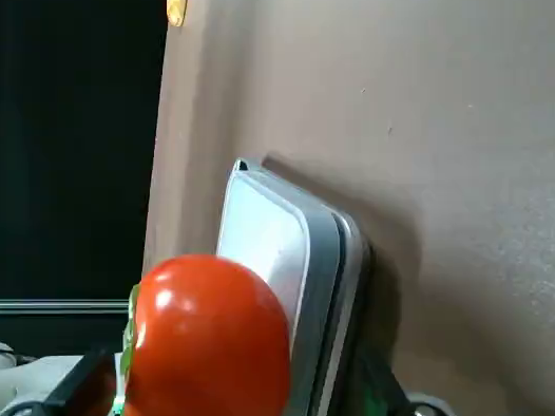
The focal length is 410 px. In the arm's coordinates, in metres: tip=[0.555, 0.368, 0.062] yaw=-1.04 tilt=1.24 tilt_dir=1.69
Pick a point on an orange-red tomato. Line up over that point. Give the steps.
Orange-red tomato: at (209, 385)
Where the gripper would land: (238, 348)
Offset right in the picture ≈ 0.012 m (measured parallel to the ground, though from here the point appears left of the landing spot)
Offset up in the picture ≈ -0.011 m
Picture right, in the arm's axes = (cos(yaw), sin(yaw)) = (cos(-1.04), sin(-1.04)) = (0.506, -0.862)
Picture up, in the arm's axes = (-sin(yaw), cos(yaw)) = (0.862, 0.506)
Move = offset right * picture right + offset up * picture up = 0.012 * (0.506, -0.862) + (-0.011) * (0.862, 0.506) = (-0.003, -0.016) m
New position = tip + move = (0.555, 0.368) + (-0.003, -0.016) = (0.552, 0.352) m
Distance to move = sqrt((-0.003)^2 + (-0.016)^2) = 0.016 m
Lined up already (within 0.02 m)? 0.016 < 0.02, so yes
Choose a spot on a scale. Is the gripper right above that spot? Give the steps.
Scale: at (305, 246)
Where the gripper would land: (238, 348)
Offset right in the picture ≈ 0.006 m
Offset up in the picture ≈ 0.040 m
Picture right, in the arm's axes = (cos(yaw), sin(yaw)) = (cos(-1.04), sin(-1.04)) = (0.506, -0.862)
Picture up, in the arm's axes = (-sin(yaw), cos(yaw)) = (0.862, 0.506)
Move = offset right * picture right + offset up * picture up = 0.006 * (0.506, -0.862) + 0.040 * (0.862, 0.506) = (0.038, 0.015) m
New position = tip + move = (0.555, 0.368) + (0.038, 0.015) = (0.593, 0.383) m
Distance to move = sqrt(0.038^2 + 0.015^2) = 0.041 m
Lined up (within 0.02 m)? 0.041 >= 0.02, so no
